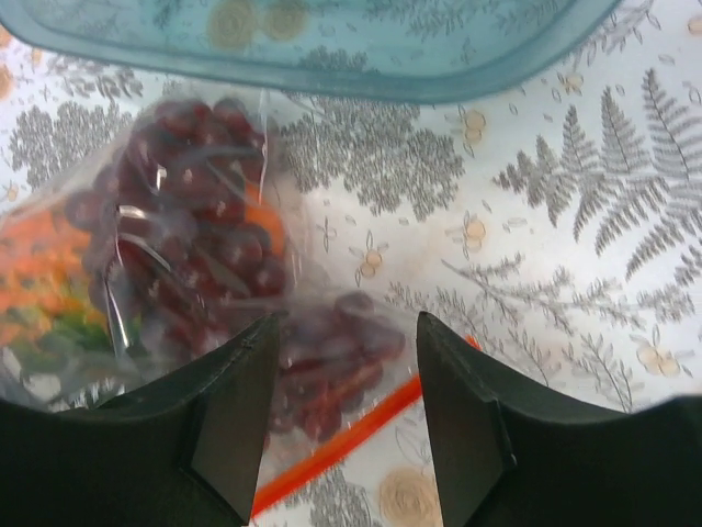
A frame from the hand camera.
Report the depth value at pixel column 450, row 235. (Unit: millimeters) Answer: Pixel column 450, row 235 sits about 244 mm away.
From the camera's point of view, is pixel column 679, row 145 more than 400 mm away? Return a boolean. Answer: false
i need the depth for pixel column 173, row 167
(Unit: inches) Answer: It's roughly 7.5 in from the lens.
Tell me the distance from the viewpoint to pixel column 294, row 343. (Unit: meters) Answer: Pixel column 294, row 343 sits about 0.197 m away.
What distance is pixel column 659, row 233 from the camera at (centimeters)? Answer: That's 21.0 cm.
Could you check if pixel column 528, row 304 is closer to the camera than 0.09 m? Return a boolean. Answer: false
